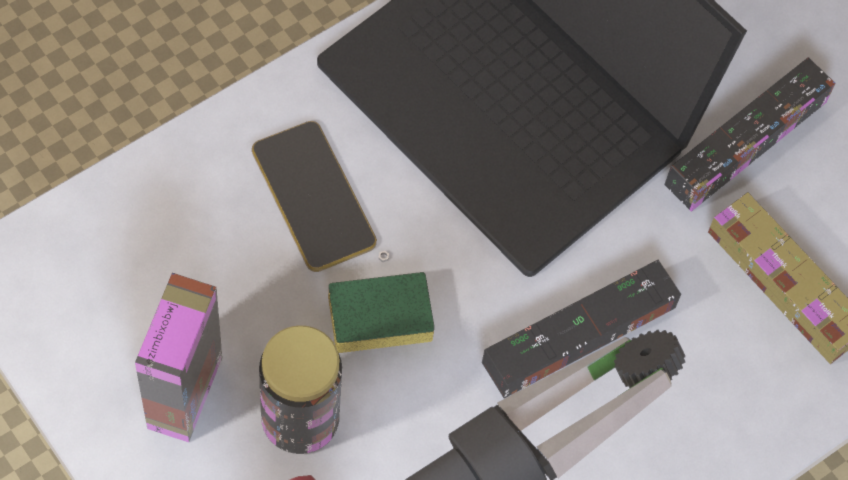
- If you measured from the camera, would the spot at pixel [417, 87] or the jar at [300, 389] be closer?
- The jar at [300, 389].
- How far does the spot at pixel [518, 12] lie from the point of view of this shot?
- 7.3 ft.
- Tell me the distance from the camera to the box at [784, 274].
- 6.8 ft.
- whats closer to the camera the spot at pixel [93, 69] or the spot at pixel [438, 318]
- The spot at pixel [438, 318].
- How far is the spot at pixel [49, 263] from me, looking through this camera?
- 6.8 ft.
